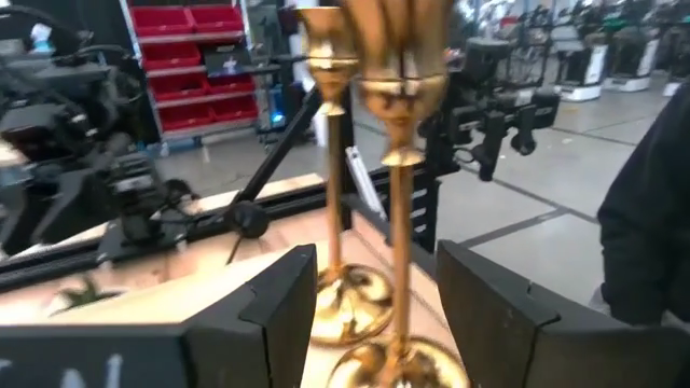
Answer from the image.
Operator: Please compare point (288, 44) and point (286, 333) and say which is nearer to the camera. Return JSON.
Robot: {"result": "point (286, 333)"}
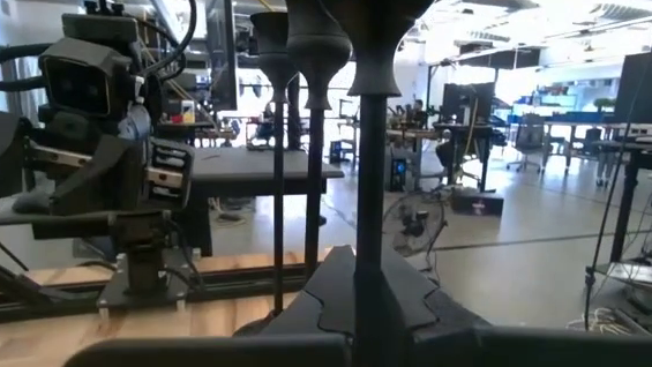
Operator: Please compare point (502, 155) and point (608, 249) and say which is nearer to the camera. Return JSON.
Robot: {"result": "point (608, 249)"}
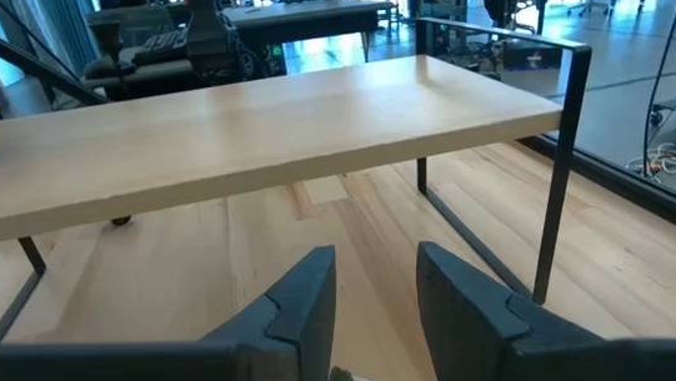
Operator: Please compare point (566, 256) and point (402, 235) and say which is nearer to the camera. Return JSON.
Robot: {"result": "point (566, 256)"}
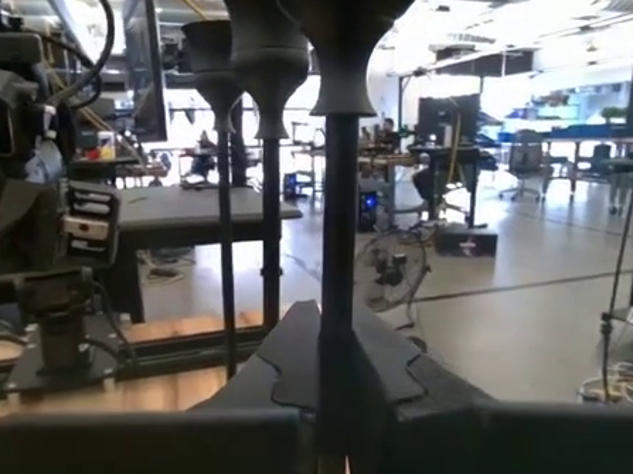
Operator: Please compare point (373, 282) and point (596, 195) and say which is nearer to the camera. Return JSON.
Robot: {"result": "point (373, 282)"}
